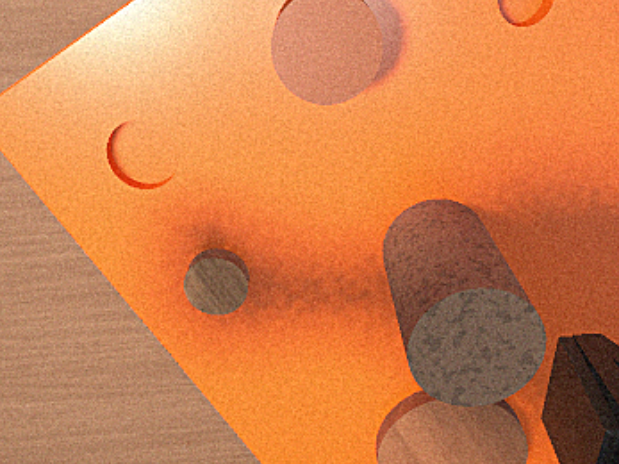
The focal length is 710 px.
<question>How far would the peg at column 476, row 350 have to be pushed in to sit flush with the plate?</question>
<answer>52 millimetres</answer>
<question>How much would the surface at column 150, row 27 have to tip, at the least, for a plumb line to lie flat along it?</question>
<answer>90°</answer>
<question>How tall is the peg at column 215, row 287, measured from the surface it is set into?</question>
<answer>6 millimetres</answer>
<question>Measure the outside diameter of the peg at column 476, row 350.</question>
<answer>29 millimetres</answer>
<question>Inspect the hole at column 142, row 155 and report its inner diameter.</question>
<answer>18 millimetres</answer>
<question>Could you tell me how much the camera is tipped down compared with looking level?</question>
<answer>68°</answer>
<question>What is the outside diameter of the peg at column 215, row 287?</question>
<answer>17 millimetres</answer>
